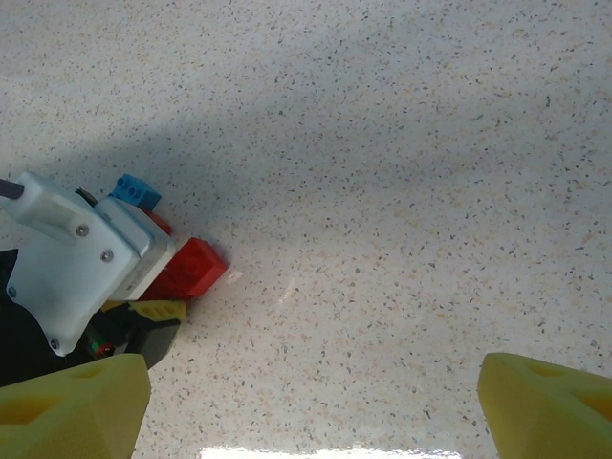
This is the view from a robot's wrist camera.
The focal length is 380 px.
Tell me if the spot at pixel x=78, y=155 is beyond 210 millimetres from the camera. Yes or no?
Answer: yes
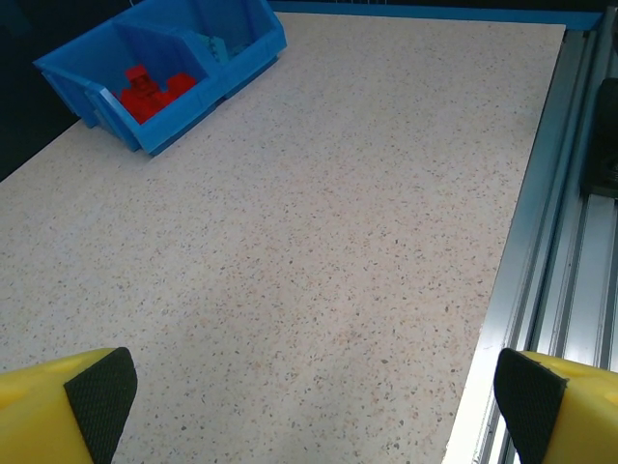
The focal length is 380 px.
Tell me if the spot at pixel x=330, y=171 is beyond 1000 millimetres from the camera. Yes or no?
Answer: no
